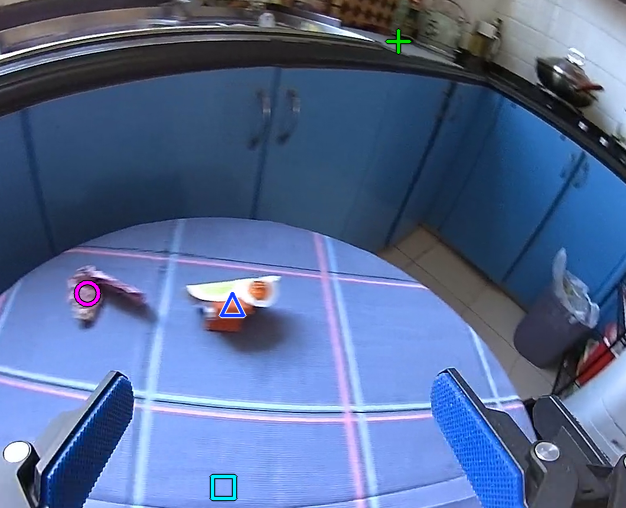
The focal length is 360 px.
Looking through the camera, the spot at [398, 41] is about 109.6 cm away.
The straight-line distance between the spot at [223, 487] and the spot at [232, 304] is 14.7 cm.
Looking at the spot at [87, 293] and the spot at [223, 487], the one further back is the spot at [87, 293].
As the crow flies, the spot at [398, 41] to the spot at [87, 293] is 123.9 cm.
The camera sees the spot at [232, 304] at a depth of 29.2 cm.
